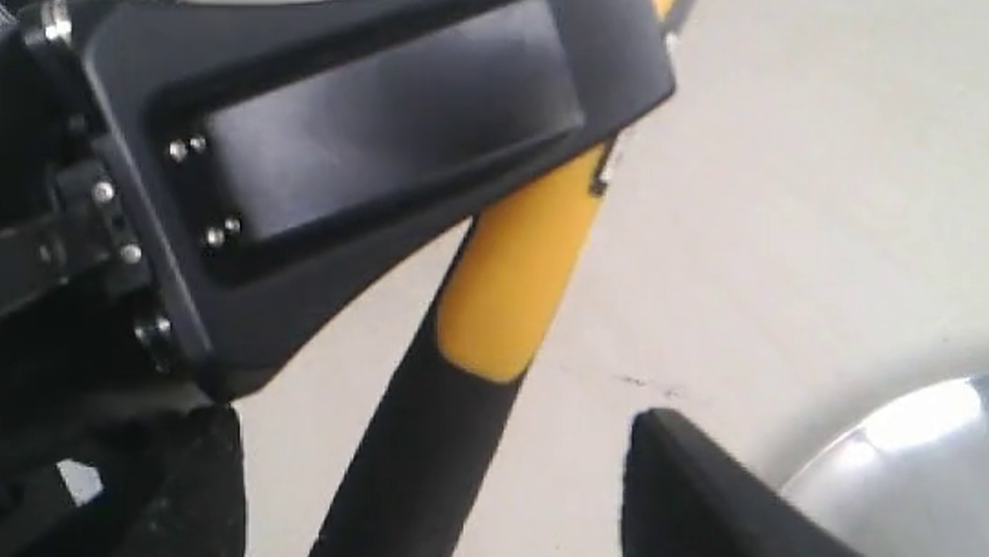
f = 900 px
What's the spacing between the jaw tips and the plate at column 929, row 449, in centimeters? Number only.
33.2

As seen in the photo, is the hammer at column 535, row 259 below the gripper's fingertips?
no

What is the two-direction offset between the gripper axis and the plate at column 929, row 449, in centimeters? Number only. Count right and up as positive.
+20.6, -14.6

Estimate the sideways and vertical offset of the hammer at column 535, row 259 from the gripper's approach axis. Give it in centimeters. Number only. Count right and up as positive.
+1.4, +2.3

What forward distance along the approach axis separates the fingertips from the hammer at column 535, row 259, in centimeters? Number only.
2.0

